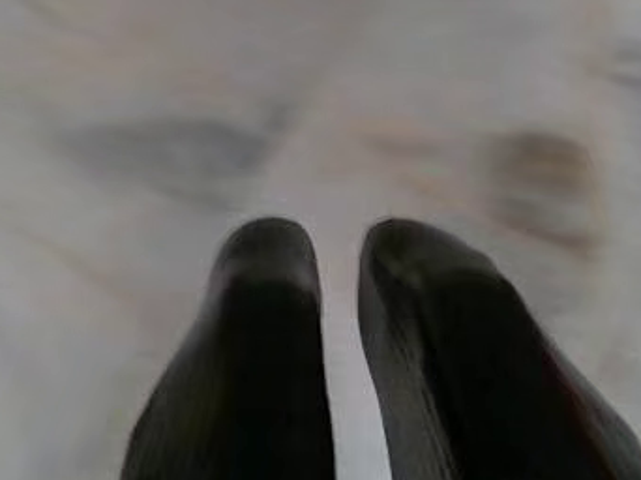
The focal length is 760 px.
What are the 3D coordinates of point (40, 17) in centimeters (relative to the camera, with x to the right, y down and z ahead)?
(-27.8, -22.1, 71.2)

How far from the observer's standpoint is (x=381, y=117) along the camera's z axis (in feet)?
2.340

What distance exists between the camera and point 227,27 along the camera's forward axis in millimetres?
723

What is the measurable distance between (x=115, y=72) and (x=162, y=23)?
2.65 inches

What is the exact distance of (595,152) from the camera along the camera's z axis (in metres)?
0.715

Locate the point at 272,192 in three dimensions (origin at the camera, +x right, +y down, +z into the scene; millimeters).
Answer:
(-44, -44, 686)

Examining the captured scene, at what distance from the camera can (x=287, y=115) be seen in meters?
0.708

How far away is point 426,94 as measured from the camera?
2.366 feet

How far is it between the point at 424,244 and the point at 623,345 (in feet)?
2.090

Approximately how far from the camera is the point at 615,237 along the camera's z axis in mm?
692

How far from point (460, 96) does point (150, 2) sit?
0.313 metres

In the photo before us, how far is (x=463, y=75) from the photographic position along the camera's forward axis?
72.6 centimetres

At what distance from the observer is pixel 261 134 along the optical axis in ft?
2.305

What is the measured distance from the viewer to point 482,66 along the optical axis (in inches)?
28.70

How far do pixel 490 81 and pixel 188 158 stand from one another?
29.3 cm

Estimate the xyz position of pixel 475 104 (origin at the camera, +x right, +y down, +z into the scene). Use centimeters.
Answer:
(14.3, -12.8, 72.1)
